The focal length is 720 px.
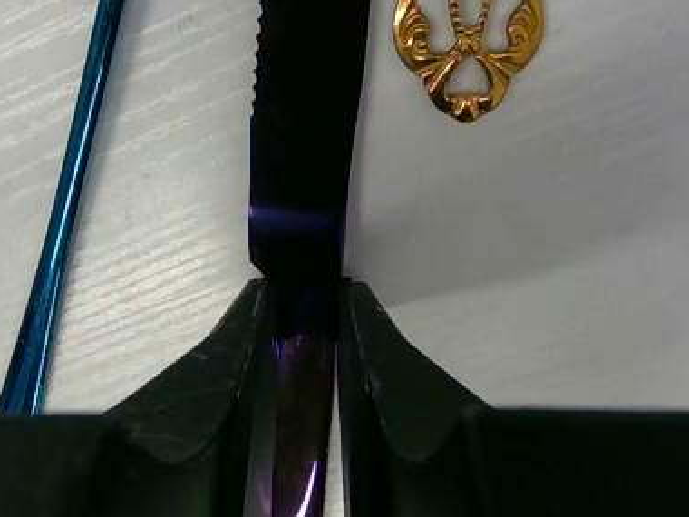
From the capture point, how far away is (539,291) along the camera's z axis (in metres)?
0.150

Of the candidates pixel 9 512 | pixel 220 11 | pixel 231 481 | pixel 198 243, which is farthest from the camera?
pixel 198 243

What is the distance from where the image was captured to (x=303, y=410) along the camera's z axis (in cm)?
15.9

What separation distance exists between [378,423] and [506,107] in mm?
74

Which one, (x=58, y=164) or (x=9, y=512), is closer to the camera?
(x=9, y=512)

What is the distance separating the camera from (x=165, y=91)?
128mm

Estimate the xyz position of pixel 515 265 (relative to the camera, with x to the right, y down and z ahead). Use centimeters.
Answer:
(3.4, 0.1, 14.7)

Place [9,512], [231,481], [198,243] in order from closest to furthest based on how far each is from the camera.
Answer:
[9,512]
[231,481]
[198,243]

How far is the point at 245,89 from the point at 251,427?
65mm

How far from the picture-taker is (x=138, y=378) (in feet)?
0.529

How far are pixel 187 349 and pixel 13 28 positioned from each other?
0.075m

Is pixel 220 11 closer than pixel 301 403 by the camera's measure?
Yes

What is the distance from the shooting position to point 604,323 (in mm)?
154

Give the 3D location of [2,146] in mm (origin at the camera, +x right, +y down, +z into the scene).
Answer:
(-66, -22, 133)

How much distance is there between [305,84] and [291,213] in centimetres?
2.6

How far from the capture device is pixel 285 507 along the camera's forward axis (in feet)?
0.557

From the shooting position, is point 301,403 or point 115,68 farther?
point 301,403

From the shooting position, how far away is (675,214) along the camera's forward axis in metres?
0.141

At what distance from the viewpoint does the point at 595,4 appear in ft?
0.397

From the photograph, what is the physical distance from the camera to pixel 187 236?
0.143 m

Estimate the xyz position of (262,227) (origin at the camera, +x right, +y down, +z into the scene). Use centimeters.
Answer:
(-1.6, -0.6, 14.0)

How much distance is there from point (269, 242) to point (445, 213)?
0.115 ft
